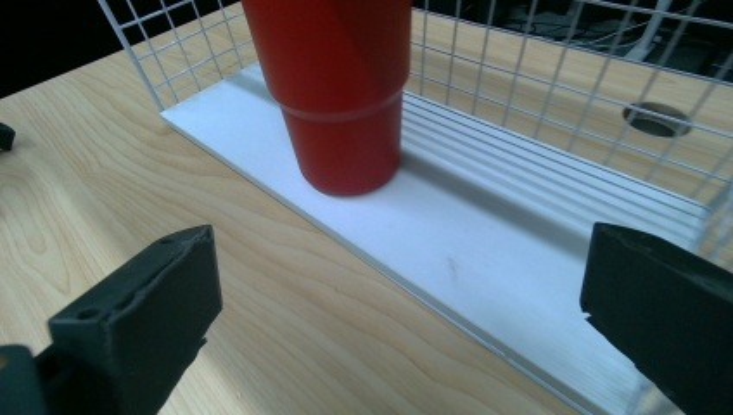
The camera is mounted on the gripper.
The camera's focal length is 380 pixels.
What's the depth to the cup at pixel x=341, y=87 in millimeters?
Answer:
193 mm
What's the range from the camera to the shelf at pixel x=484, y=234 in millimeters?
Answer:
222 mm
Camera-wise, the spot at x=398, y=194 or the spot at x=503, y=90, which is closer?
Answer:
the spot at x=398, y=194
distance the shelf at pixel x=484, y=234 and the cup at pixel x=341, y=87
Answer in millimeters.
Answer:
117 mm
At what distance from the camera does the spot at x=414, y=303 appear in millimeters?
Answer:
213 mm
